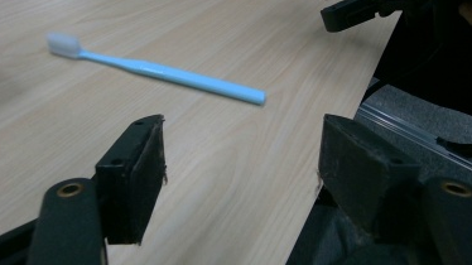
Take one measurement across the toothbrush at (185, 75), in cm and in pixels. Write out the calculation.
Real size ≈ 18.6 cm
Opposite edges: (47, 41), (263, 95)
Apparent size = √((263 - 47)² + (95 - 41)²) = 223 px
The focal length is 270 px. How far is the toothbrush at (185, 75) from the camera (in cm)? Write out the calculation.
Distance = focal length · real size / apparent size = 270 · 18.6 / 223 = 22.5 cm
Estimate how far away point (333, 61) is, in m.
0.291
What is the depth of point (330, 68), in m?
0.280
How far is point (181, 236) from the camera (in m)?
0.148
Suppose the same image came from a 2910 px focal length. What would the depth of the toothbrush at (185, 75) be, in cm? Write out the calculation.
Distance = focal length · real size / apparent size = 2910 · 18.6 / 223 = 242.7 cm
